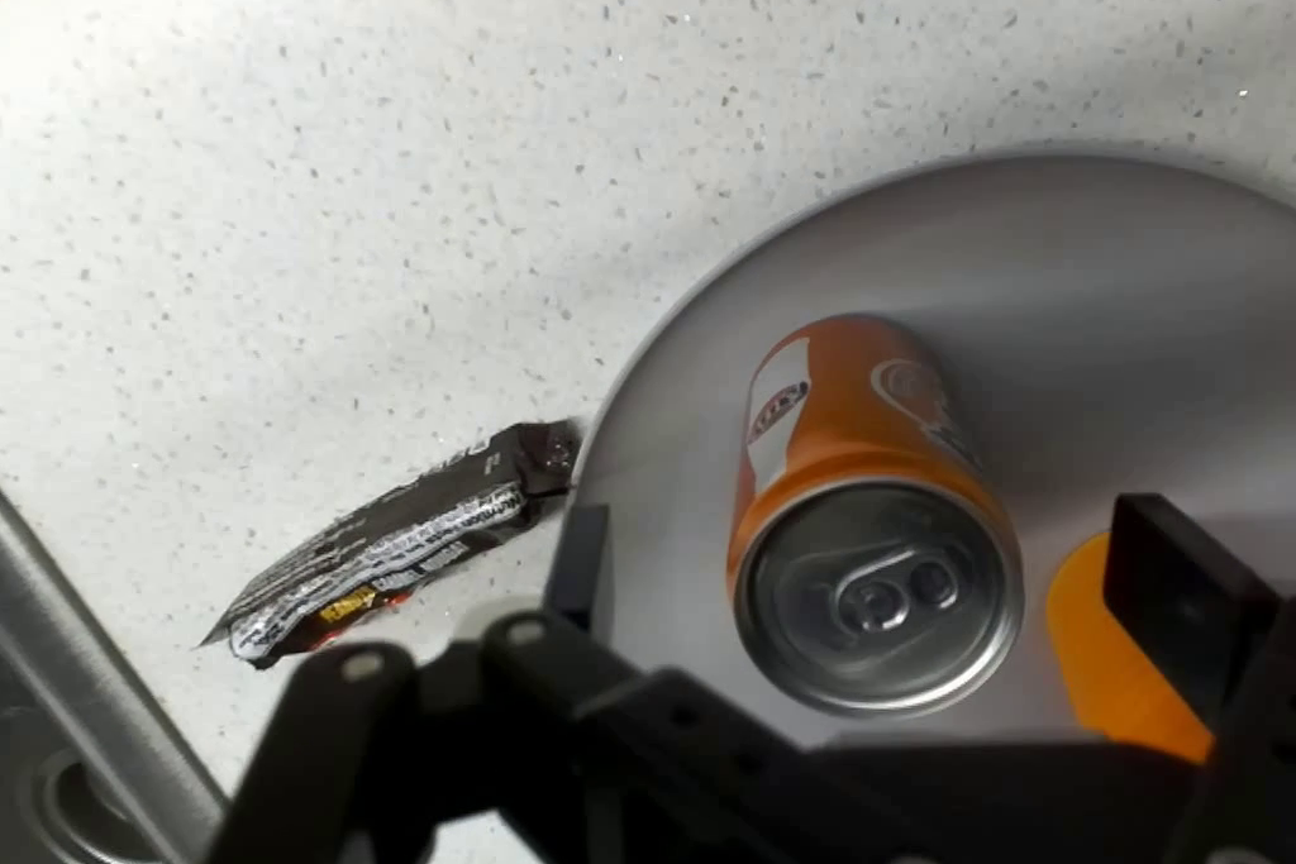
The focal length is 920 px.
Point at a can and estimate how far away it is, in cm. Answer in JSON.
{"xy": [872, 540], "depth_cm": 17.2}
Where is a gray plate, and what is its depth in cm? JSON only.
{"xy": [1187, 348], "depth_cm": 25.3}
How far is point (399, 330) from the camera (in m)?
0.273
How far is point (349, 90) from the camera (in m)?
0.246
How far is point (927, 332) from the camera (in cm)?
25.8
